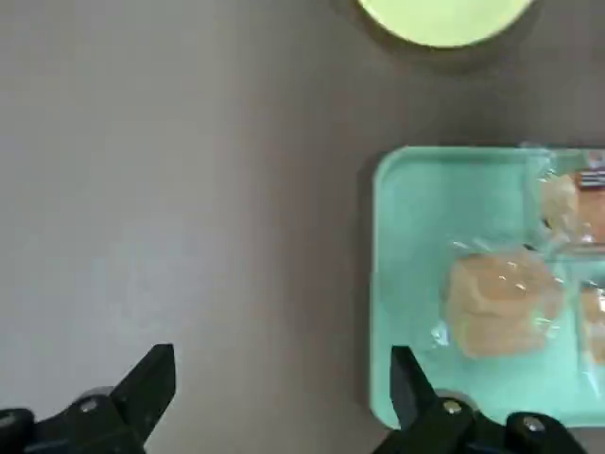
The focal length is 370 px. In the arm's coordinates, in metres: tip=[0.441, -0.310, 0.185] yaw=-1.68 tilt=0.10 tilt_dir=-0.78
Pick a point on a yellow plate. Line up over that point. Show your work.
Yellow plate: at (427, 23)
Going straight down, the gripper lands at: (286, 276)
Offset right in the picture ≈ 0.128 m
Offset up in the picture ≈ 0.229 m
Picture right, in the arm's axes = (cos(yaw), sin(yaw)) = (cos(-1.68), sin(-1.68)) = (-0.109, -0.994)
Picture up, in the arm's axes = (-sin(yaw), cos(yaw)) = (0.994, -0.109)
Move = offset right × picture right + offset up × picture up = 0.128 × (-0.109, -0.994) + 0.229 × (0.994, -0.109) = (0.214, -0.152) m
New position = tip + move = (0.441, -0.310) + (0.214, -0.152) = (0.655, -0.462) m
Distance to move = √(0.214² + (-0.152)²) = 0.262 m
Lined up already (within 0.02 m)? 0.262 ≥ 0.02, so no
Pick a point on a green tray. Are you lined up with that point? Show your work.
Green tray: at (438, 196)
Going straight down, the gripper lands at: (286, 276)
Offset right in the picture ≈ 0.141 m
Offset up in the picture ≈ 0.075 m
Picture right, in the arm's axes = (cos(yaw), sin(yaw)) = (cos(-1.68), sin(-1.68)) = (-0.109, -0.994)
Picture up, in the arm's axes = (-sin(yaw), cos(yaw)) = (0.994, -0.109)
Move = offset right × picture right + offset up × picture up = 0.141 × (-0.109, -0.994) + 0.075 × (0.994, -0.109) = (0.059, -0.148) m
New position = tip + move = (0.441, -0.310) + (0.059, -0.148) = (0.500, -0.458) m
Distance to move = √(0.059² + (-0.148)²) = 0.159 m
Lined up (within 0.02 m)? 0.159 ≥ 0.02, so no
